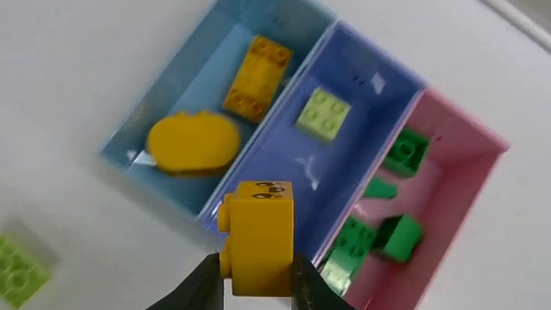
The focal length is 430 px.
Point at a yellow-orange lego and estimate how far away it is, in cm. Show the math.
Location: (255, 214)
Endpoints: (227, 239), (292, 239)
Size in pixels = 292 − 227 = 65 px
True size ≈ 2.1 cm
Distance = focal length × true size ÷ size in pixels = 430 × 2.1 ÷ 65 = 13.9 cm
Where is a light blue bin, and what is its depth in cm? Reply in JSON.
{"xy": [258, 2], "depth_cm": 31.6}
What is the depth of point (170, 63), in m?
0.274
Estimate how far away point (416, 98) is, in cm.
29.5
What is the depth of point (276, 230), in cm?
13.7
